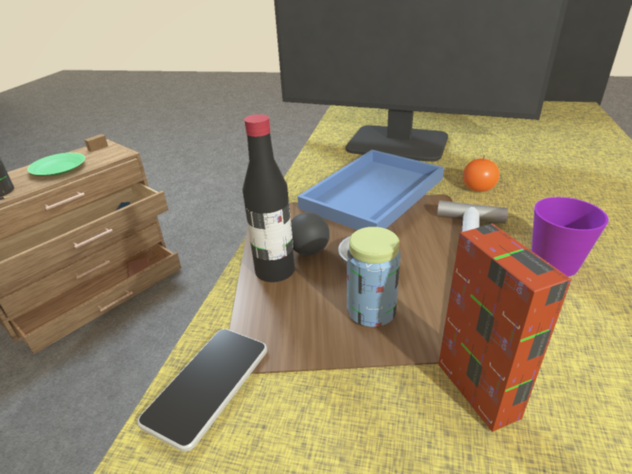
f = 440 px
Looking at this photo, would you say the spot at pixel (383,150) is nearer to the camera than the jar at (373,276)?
no

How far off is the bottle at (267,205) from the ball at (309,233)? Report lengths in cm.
Just about 10.0 cm.

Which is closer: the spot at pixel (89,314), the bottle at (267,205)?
Should be the bottle at (267,205).

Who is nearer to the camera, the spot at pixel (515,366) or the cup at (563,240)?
The spot at pixel (515,366) is closer to the camera.

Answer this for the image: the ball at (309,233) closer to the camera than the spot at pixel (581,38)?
yes

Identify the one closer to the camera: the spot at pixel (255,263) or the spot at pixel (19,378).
The spot at pixel (255,263) is closer to the camera.

